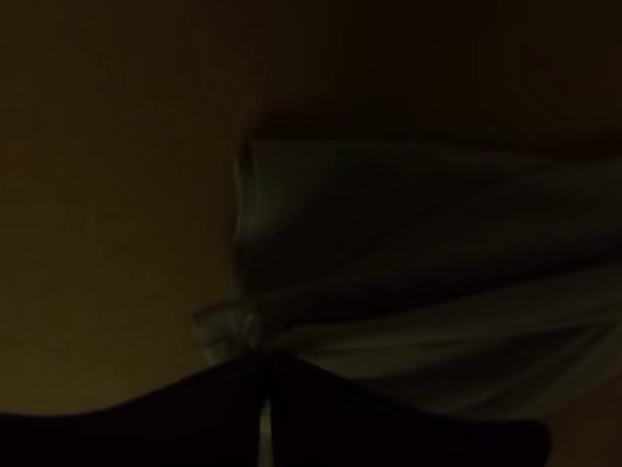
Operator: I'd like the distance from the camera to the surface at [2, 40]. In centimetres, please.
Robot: approx. 13.4cm
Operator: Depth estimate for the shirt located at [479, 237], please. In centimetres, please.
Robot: approx. 18.0cm
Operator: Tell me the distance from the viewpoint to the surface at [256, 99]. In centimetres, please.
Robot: approx. 16.8cm
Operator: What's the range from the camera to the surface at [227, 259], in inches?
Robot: approx. 6.7in
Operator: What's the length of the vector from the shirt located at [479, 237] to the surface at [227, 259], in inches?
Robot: approx. 4.5in
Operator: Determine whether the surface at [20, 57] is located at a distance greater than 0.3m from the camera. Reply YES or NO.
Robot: NO
